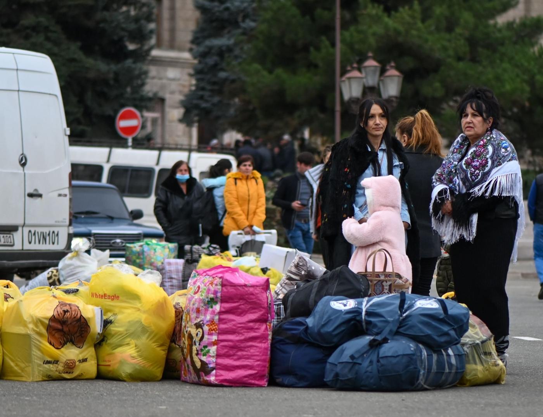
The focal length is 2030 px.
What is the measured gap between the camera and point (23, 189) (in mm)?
22060

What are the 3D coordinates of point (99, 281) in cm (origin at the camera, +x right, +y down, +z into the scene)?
(-118, 50, 1391)

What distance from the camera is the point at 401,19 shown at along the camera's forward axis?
49.9 meters

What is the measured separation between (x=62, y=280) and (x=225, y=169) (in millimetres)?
7979

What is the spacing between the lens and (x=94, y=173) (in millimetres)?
39431

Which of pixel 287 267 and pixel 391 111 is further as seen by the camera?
pixel 391 111

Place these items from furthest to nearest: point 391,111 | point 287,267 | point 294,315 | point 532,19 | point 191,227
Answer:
1. point 532,19
2. point 391,111
3. point 191,227
4. point 287,267
5. point 294,315

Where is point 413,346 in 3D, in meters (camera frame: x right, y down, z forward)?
(0.83, 0.80, 11.80)

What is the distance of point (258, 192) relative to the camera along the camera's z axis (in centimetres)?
2690

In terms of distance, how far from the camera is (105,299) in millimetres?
13695

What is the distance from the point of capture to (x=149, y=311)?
13.4 m

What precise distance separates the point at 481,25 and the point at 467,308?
41323 mm

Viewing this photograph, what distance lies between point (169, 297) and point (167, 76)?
199 ft

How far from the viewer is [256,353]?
1244 cm

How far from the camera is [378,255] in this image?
44.2 ft

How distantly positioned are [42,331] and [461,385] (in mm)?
2681

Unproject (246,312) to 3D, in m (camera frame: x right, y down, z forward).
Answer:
(-0.15, 0.64, 12.59)

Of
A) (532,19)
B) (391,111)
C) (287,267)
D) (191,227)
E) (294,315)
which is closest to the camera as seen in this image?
(294,315)

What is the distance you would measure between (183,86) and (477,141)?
62.4m

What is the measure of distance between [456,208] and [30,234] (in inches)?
402

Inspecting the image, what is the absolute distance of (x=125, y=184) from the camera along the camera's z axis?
39.2 m

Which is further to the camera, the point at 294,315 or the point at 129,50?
the point at 129,50

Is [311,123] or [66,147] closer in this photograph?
[66,147]
